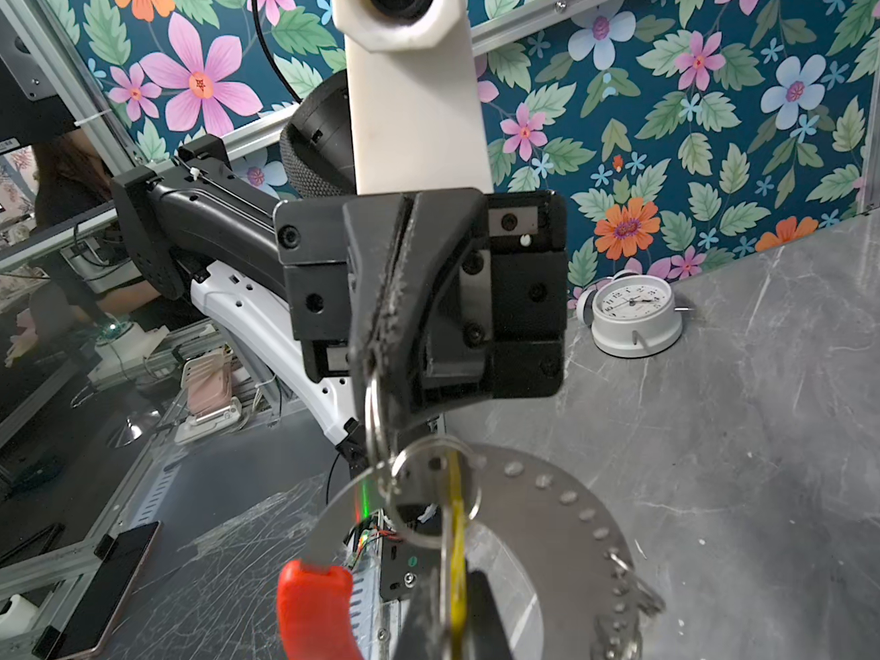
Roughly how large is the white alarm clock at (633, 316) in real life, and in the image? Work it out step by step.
Real size ≈ 11.7 cm
Opposite edges: (612, 280), (654, 353)
Apparent size = √((654 − 612)² + (353 − 280)²) = 84 px
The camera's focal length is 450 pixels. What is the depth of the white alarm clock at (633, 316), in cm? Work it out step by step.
Distance = focal length × real size ÷ apparent size = 450 × 11.7 ÷ 84 = 62.7 cm
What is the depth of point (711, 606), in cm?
35.5
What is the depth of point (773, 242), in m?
0.753
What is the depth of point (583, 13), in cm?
57.8
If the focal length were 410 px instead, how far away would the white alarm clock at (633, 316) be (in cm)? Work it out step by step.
Distance = focal length × real size ÷ apparent size = 410 × 11.7 ÷ 84 = 57.1 cm
